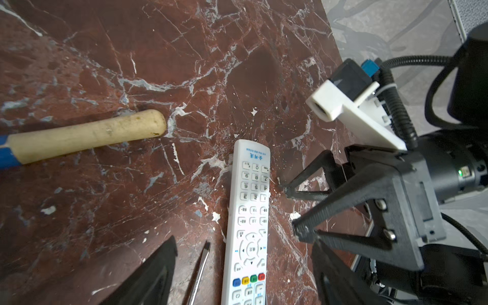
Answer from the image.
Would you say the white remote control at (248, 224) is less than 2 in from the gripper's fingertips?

No.

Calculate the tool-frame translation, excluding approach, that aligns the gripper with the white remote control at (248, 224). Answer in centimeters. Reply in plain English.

The sideways and vertical offset from the gripper's axis to the white remote control at (248, 224) is 1 cm right and 6 cm down.

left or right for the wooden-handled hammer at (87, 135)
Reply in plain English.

Measured against the claw, the wooden-handled hammer at (87, 135) lies left.

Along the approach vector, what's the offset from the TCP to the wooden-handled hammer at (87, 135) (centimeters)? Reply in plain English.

Along the tool axis, the wooden-handled hammer at (87, 135) sits beyond the tool tip by 5 cm.

